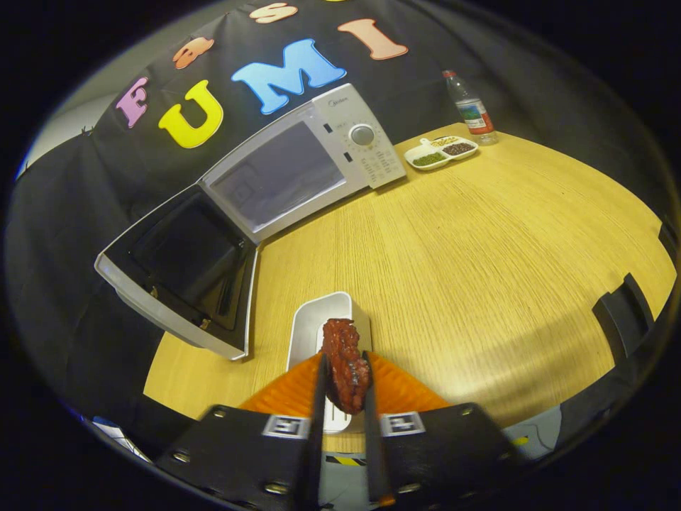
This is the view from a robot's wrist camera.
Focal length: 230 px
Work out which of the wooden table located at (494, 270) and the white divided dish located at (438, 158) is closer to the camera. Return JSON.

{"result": "wooden table"}

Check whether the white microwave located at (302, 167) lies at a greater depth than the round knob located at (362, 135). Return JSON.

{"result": true}

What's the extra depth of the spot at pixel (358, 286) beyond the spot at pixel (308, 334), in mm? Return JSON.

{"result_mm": 59}

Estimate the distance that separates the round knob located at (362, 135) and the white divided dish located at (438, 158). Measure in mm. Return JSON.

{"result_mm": 156}

